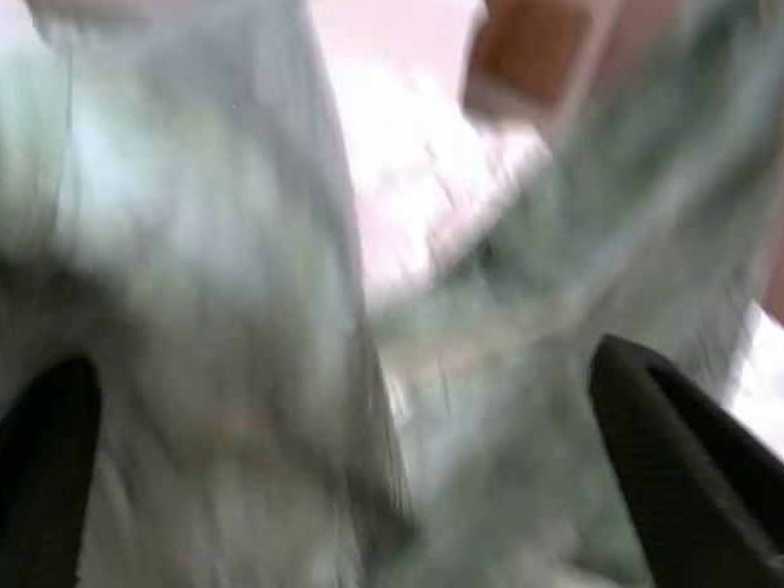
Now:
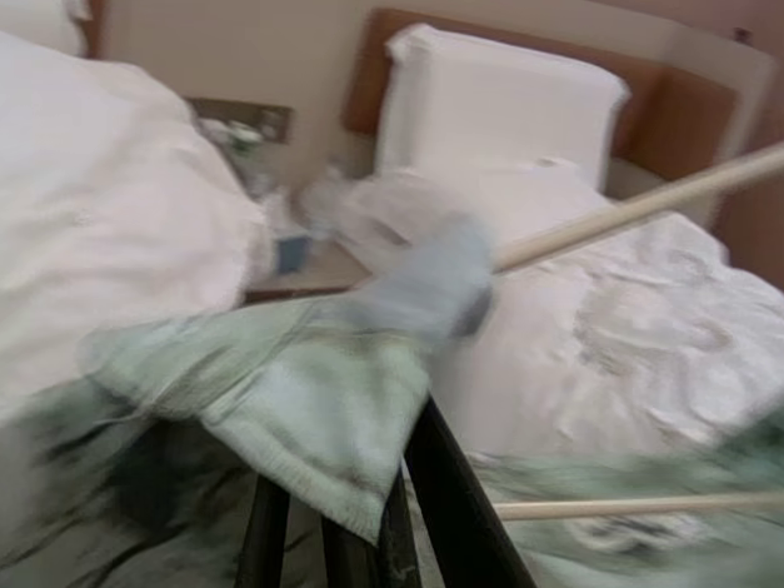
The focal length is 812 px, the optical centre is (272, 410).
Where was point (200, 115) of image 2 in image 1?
[48, 13]
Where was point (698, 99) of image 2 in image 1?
[554, 17]
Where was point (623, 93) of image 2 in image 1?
[483, 8]
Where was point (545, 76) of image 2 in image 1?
out of view
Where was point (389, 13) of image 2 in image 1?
out of view
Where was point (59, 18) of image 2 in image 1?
out of view
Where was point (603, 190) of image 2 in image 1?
[464, 107]
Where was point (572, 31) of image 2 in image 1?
out of view
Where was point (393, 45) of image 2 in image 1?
out of view
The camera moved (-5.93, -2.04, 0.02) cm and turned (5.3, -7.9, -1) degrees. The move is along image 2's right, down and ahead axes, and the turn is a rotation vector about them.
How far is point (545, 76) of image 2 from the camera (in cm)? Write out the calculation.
In image 1: out of view, so can't triangulate
Depth by eye ≈ 203.7 cm
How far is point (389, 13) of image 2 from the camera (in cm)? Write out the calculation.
In image 1: out of view, so can't triangulate
Depth by eye ≈ 197.0 cm
